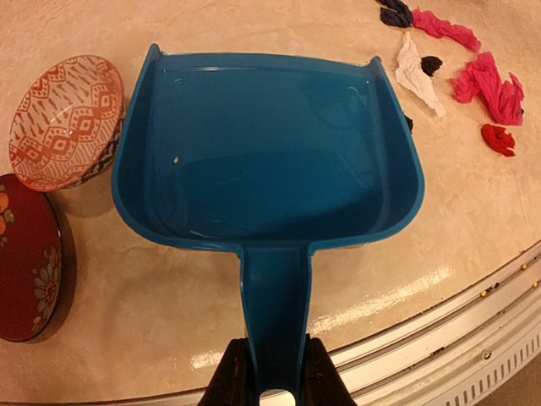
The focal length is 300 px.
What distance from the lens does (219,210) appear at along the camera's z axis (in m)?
0.114

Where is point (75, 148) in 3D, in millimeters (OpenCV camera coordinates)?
(-177, -50, 228)

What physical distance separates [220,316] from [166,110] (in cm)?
16.1

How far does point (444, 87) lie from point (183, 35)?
28.2 cm

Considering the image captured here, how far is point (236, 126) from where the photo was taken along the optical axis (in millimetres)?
125

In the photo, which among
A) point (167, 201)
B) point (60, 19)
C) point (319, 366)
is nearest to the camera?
point (319, 366)

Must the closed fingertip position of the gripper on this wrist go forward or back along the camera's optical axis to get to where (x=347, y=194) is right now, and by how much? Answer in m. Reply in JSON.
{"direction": "forward", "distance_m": 0.026}

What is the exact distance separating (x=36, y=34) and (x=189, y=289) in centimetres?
38.3

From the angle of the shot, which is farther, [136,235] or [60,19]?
[60,19]

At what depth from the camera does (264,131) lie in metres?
0.125

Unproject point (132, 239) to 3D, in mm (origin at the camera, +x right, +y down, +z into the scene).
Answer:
(-114, 30, 226)

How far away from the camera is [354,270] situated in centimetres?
23.1

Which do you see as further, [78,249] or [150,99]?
[78,249]

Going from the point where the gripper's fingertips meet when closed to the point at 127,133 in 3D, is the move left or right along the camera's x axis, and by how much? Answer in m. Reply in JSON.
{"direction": "left", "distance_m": 0.054}

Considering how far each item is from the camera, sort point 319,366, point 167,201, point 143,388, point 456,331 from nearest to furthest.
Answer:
point 319,366 → point 167,201 → point 143,388 → point 456,331

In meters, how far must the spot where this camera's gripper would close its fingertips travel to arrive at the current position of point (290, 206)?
0.055

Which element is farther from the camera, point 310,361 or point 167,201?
point 167,201

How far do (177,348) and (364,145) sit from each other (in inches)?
7.98

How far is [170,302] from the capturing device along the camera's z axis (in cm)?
21.9

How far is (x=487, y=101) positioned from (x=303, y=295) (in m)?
0.323

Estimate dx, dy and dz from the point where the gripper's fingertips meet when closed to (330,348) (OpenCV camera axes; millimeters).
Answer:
(46, 65, 124)

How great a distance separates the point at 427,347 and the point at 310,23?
337 millimetres

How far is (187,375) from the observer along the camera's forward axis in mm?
208

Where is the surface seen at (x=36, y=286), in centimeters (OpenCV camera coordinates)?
(-21.2, 7.5, 20.5)

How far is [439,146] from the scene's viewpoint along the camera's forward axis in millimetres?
256

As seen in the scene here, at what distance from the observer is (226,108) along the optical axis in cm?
12.7

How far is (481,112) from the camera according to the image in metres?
0.268
